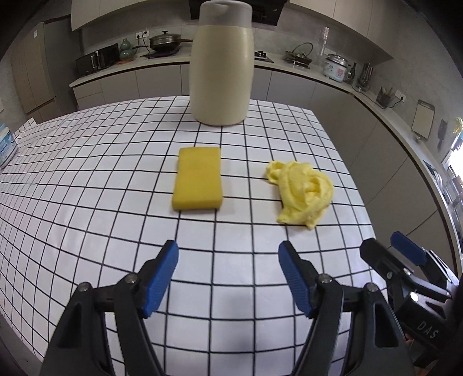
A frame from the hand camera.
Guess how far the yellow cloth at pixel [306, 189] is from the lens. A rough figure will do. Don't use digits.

one hundred ninety-three millimetres

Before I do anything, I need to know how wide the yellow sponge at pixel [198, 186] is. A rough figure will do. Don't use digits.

fifty-seven millimetres

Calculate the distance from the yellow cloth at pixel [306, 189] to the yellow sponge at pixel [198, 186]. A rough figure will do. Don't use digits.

one hundred thirty millimetres

